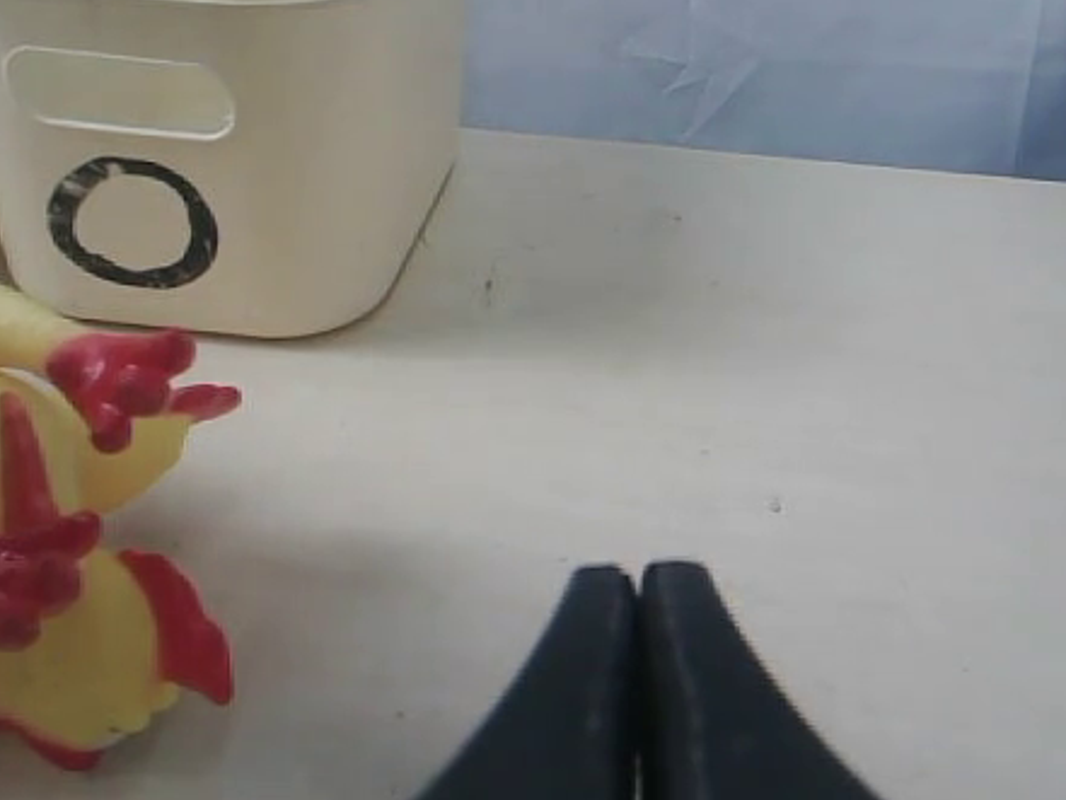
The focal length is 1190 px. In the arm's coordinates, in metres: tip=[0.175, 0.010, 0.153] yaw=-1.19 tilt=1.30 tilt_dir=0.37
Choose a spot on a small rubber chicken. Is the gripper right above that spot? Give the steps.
Small rubber chicken: pixel (1, 600)
Spot straight below the gripper: below the image
Error right in the image: about -0.120 m
Error up in the image: about 0.088 m
Image right, in the arm's axes = (cos(yaw), sin(yaw)) = (cos(-1.19), sin(-1.19)) = (0.372, -0.928)
Image up, in the arm's axes = (-sin(yaw), cos(yaw)) = (0.928, 0.372)
Move = error right * image right + error up * image up = -0.120 * (0.372, -0.928) + 0.088 * (0.928, 0.372) = (0.037, 0.144) m
Target = tip + move = (0.175, 0.010) + (0.037, 0.144) = (0.212, 0.154) m
Distance to move = sqrt(0.037^2 + 0.144^2) = 0.149 m
Lined up (within 0.02 m)? 0.149 >= 0.02, so no
